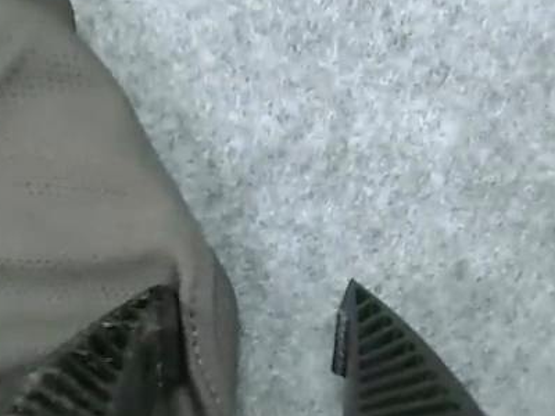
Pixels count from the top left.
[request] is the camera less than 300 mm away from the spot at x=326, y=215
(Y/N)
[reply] Y.
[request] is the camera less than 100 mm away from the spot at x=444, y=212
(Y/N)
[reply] N.
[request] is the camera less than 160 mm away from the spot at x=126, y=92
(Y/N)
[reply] Y.
